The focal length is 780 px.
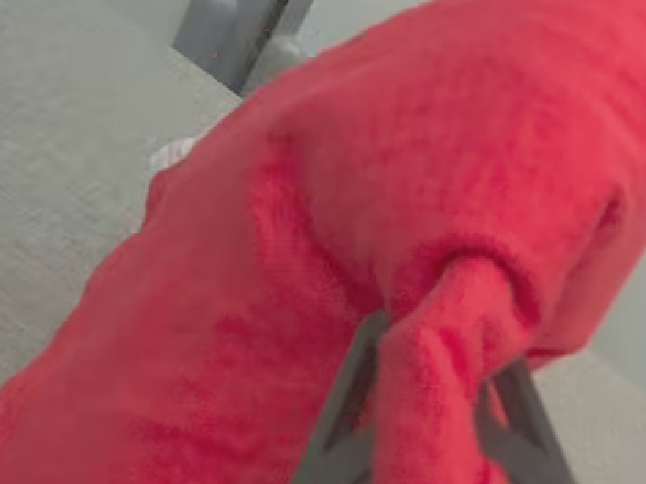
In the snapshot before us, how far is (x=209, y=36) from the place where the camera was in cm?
70.1

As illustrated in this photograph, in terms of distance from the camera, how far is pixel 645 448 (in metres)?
0.35

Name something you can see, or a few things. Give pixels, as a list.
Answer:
- red garment [294, 382]

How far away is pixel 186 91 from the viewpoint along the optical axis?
1.162ft

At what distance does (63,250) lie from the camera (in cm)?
25.4

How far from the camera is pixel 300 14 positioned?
66.0 centimetres

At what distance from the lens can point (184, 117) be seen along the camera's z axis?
0.34m
